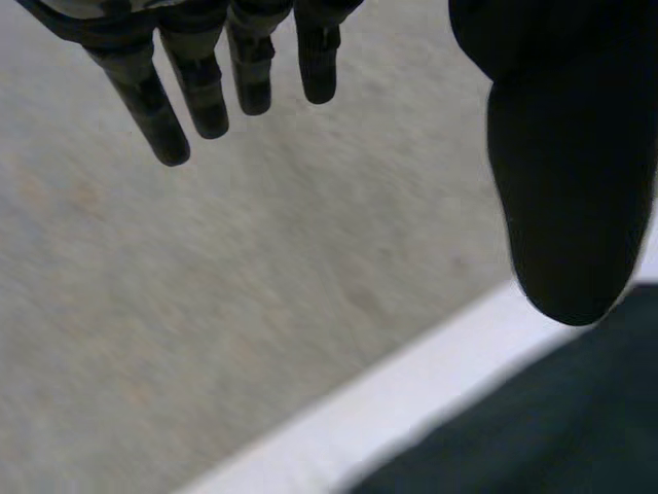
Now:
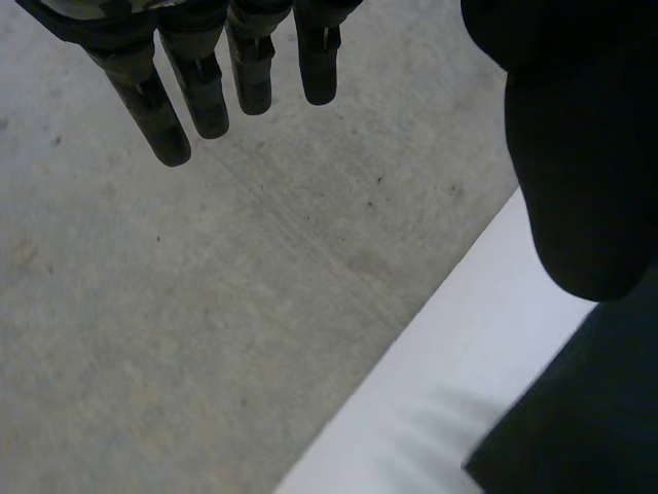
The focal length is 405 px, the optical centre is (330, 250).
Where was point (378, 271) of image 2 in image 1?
[371, 310]
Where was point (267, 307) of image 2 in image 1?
[269, 310]
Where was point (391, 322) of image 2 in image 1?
[366, 357]
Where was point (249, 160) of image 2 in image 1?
[297, 179]
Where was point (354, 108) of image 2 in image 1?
[399, 164]
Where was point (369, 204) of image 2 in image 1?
[385, 252]
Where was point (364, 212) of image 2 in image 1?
[377, 256]
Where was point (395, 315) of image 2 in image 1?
[371, 352]
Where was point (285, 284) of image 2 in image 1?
[290, 295]
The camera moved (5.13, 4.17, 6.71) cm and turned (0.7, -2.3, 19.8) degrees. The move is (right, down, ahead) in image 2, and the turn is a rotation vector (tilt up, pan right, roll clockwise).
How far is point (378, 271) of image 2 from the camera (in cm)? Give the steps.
In image 1: (371, 310)
Lens distortion: small
Without the rotation = (371, 310) rotated by (-0.7, 2.3, -19.8) degrees = (406, 295)
Disparity in x = 406 - 378 = 28 px
Pixels from centre = 406 - 330 = 76 px
Depth = (focal length × move right - pixels from centre × move ahead) / disparity = (405 × 5.13 - 76 × 6.71) / 28 = (2077.65 - 509.96) / 28 = 1567.69 / 28 = 56.0 cm
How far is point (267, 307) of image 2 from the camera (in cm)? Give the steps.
In image 1: (269, 310)
Lens distortion: small
Without the rotation = (269, 310) rotated by (-0.7, 2.3, -19.8) degrees = (310, 329)
Disparity in x = 310 - 267 = 43 px
Pixels from centre = 310 - 330 = -20 px
Depth = (focal length × move right - pixels from centre × move ahead) / disparity = (405 × 5.13 - (-20) × 6.71) / 43 = (2077.65 - (-134.2)) / 43 = 2211.85 / 43 = 51.4 cm
